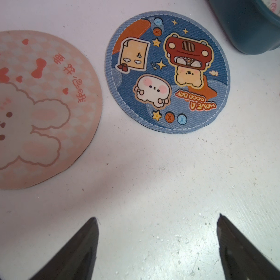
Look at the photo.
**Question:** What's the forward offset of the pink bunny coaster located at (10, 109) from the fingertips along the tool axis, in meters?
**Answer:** 0.110 m.

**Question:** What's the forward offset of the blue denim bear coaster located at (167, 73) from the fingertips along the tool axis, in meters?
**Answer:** 0.174 m.

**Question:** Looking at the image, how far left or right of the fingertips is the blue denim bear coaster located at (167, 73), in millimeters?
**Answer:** 17 mm right.

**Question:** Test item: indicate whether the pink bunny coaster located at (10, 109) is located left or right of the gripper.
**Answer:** Left.

